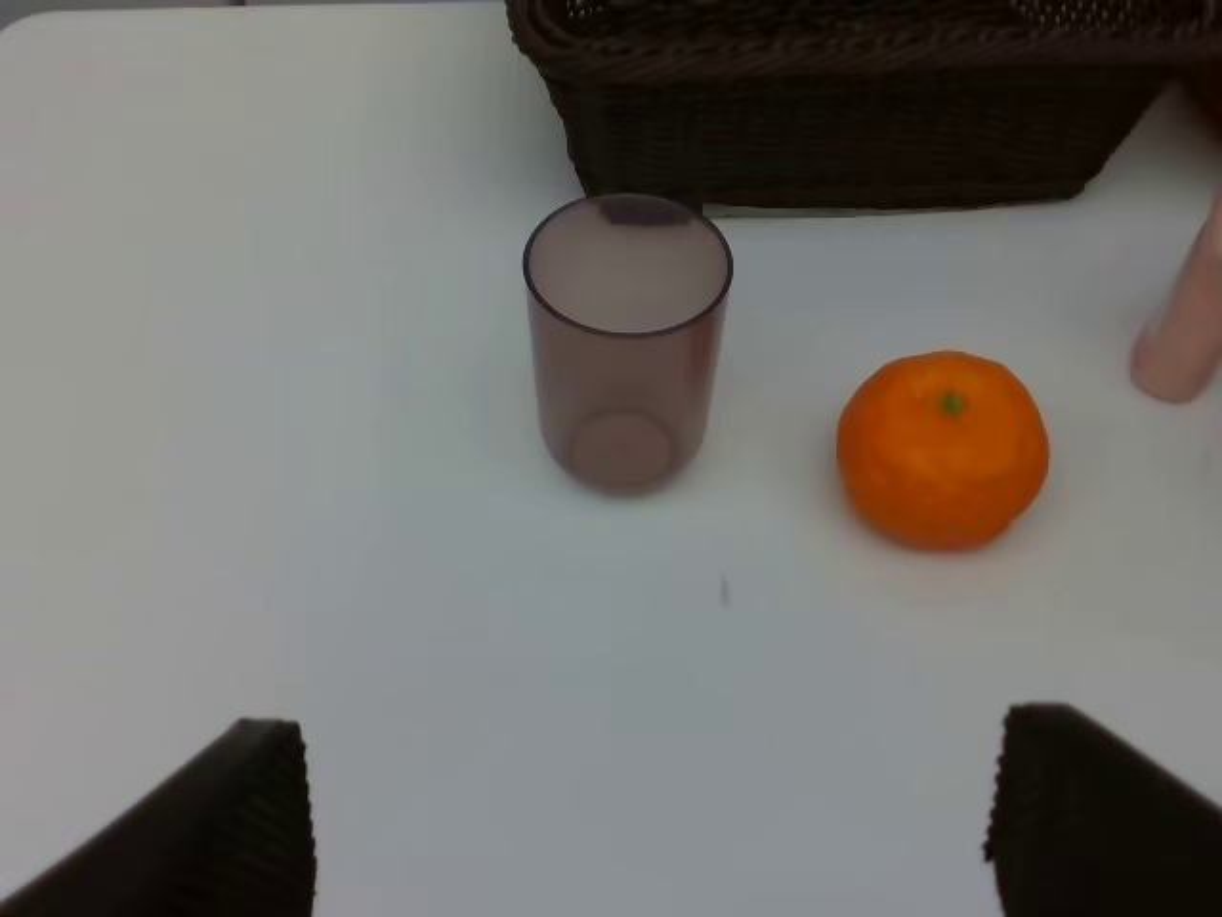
Q1. Which one is more distant from the lens: the pink bottle at pixel (1186, 325) or the purplish cup at pixel (627, 341)?
a) the purplish cup
b) the pink bottle
A1. b)

Q2. Wider than 9 cm? I mean the orange tangerine at pixel (944, 451).
a) Yes
b) No
A2. b)

Q3. Give me a length estimate for the purplish cup at pixel (627, 341).
a) 11.1 cm
b) 5.1 cm
A3. a)

Q4. Out of the dark basket at pixel (841, 134) and the orange tangerine at pixel (944, 451), which one is the farther away?
a) the dark basket
b) the orange tangerine
A4. a)

Q5. Tell me if the purplish cup at pixel (627, 341) would slide into a 10 cm opening without touching the sides.
a) Yes
b) No
A5. a)

Q6. Estimate how far the orange tangerine at pixel (944, 451) lies from the dark basket at pixel (841, 134) in the physical scene.
a) 8.8 cm
b) 16.5 cm
c) 4.7 cm
A6. b)

